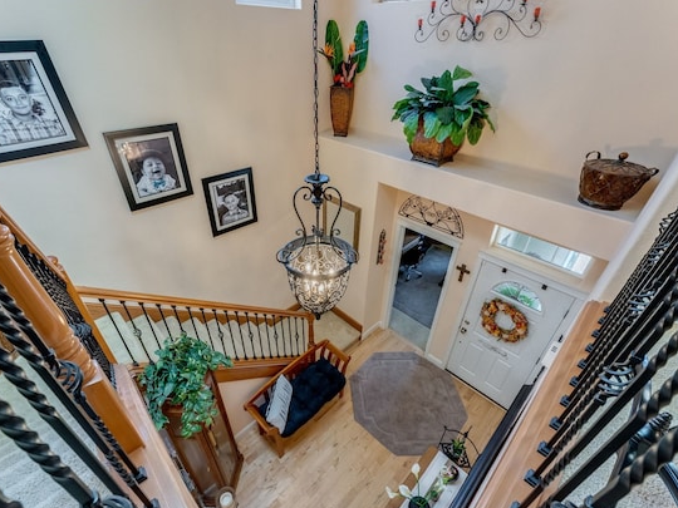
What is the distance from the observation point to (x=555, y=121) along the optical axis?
9.24ft

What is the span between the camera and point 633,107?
97.0 inches

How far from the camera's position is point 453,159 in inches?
132

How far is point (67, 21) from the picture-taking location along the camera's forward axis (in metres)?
2.20

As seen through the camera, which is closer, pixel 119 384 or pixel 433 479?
pixel 119 384

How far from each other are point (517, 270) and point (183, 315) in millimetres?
3732

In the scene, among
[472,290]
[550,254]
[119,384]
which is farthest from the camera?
[472,290]

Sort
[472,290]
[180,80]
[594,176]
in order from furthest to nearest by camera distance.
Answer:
[472,290]
[180,80]
[594,176]

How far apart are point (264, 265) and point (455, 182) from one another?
103 inches

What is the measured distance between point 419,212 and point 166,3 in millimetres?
3249

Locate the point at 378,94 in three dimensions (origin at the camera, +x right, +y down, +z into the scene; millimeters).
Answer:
(454, -1866, 3839)

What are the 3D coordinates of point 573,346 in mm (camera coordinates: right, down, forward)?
(1222, 489, 1738)

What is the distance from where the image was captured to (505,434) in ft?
6.70

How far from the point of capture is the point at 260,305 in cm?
457

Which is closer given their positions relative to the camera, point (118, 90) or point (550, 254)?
point (118, 90)

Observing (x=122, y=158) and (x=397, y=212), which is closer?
(x=122, y=158)

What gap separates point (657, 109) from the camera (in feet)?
7.83

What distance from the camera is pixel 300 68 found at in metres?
3.63

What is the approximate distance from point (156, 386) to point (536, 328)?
3801mm

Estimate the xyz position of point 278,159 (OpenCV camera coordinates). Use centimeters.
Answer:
(-74, -113, 388)

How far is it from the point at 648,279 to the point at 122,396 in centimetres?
258

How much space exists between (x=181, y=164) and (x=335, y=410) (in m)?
3.44

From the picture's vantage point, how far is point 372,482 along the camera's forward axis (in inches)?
139
